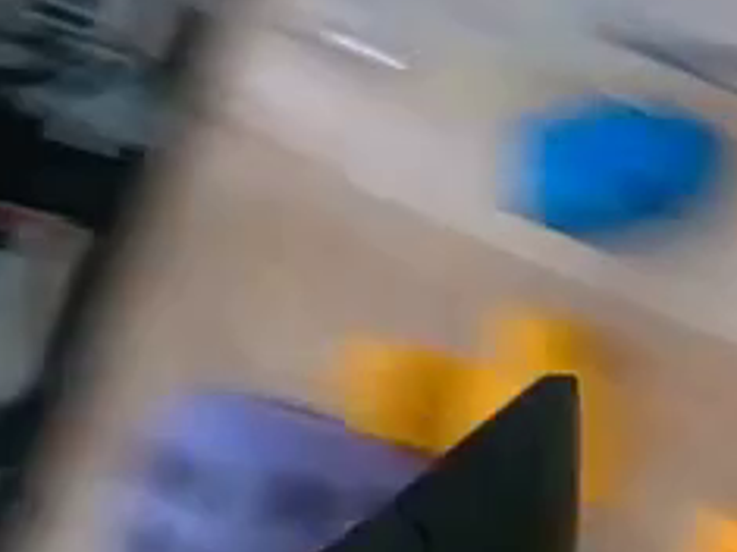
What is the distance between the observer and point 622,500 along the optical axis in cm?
29.2

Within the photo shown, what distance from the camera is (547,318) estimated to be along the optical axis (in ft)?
1.00

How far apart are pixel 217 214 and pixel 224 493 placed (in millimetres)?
282

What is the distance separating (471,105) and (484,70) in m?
0.01

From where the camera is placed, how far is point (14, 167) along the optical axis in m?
0.64

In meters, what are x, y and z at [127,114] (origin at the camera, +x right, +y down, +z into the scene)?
(-0.147, -0.103, 0.691)

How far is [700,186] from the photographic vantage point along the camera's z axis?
0.29 m

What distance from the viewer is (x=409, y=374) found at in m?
0.35

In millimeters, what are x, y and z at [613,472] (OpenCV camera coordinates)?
(73, 59, 299)

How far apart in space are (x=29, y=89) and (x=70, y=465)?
0.734 ft

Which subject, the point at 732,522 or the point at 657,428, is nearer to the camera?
the point at 732,522

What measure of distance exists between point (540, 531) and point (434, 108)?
36.7 cm

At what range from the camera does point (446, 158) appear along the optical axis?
41.5 cm

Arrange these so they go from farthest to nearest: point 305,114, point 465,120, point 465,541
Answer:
point 305,114, point 465,120, point 465,541

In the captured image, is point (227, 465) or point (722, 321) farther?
point (227, 465)

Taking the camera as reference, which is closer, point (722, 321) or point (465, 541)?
point (465, 541)

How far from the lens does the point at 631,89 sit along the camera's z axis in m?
0.33

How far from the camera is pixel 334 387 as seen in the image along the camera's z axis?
439 millimetres

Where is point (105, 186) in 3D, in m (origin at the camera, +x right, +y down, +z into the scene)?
(-0.155, -0.055, 0.672)

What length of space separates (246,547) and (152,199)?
0.39m

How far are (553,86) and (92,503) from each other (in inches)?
15.16

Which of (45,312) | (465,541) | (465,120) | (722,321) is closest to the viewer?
(465,541)

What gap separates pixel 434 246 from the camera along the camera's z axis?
0.41 meters
